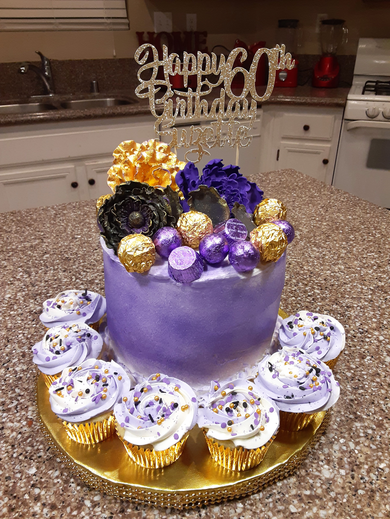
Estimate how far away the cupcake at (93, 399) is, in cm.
36.9
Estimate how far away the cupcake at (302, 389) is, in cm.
37.8
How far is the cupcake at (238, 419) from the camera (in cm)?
34.5
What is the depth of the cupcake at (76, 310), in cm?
46.8
